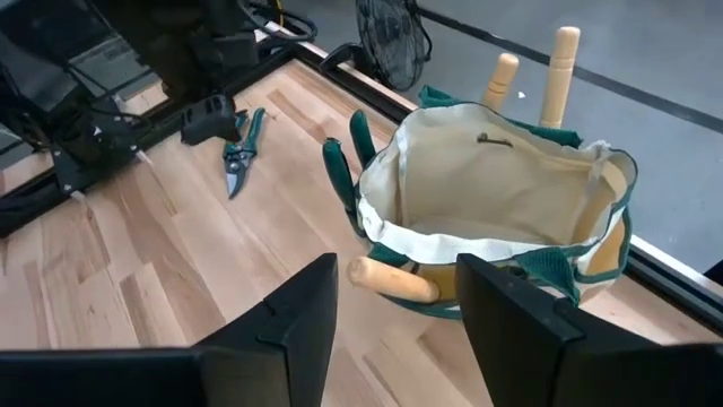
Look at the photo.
If a printed copy of the photo were rotated by 180 degrees once, where would the wooden handle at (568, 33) be, right or left?
left
Should someone push the wooden handle rightward, as the camera sees it, to bring it within the gripper's reach?
no
If the image centre were the origin and the x-axis pointed right, would the bag at (482, 185)'s x value be negative or positive?
positive
